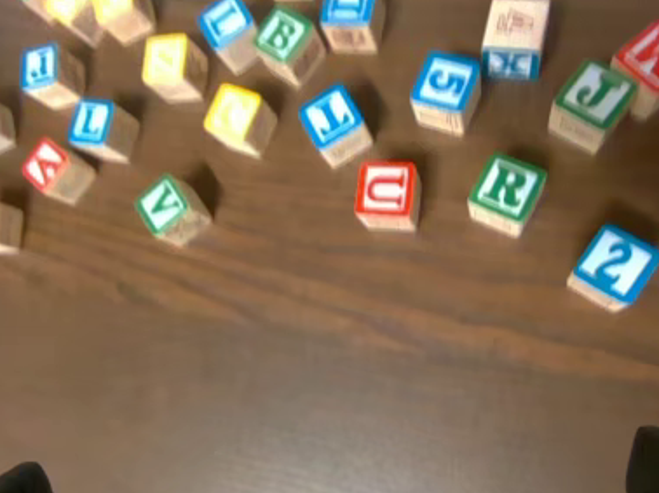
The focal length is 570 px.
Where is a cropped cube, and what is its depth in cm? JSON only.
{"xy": [448, 86], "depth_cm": 30.3}
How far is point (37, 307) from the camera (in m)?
0.400
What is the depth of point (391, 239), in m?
0.331
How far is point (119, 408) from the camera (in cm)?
36.9
